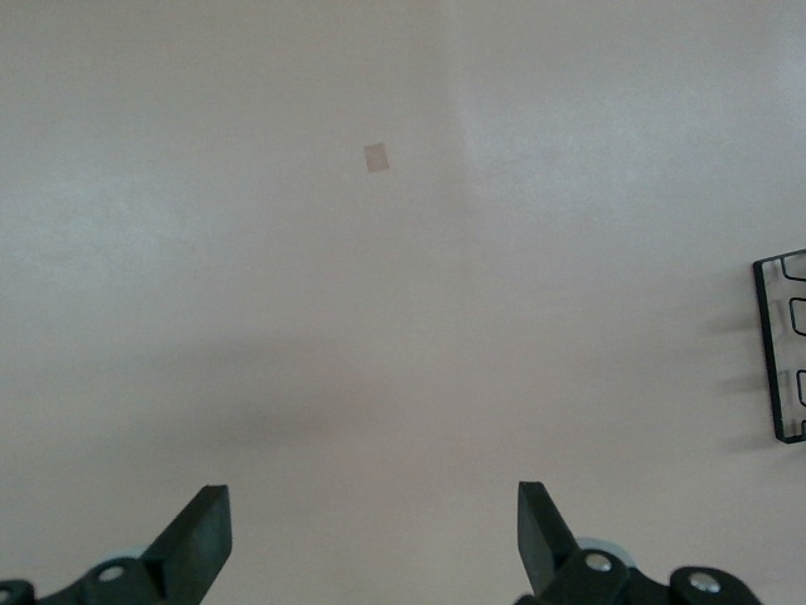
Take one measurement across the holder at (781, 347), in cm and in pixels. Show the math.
Real size: about 22.1 cm
Edge pixels: (778, 256), (778, 439)
Size in the image = 439 - 256 = 183 px
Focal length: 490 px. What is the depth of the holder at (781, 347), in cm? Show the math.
Depth = focal length * real size / size in the image = 490 * 22.1 / 183 = 59.2 cm
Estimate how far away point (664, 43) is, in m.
0.532
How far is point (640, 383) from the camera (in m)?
0.581
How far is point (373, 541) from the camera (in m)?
0.609
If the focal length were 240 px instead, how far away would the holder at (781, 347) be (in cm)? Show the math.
Depth = focal length * real size / size in the image = 240 * 22.1 / 183 = 29.0 cm
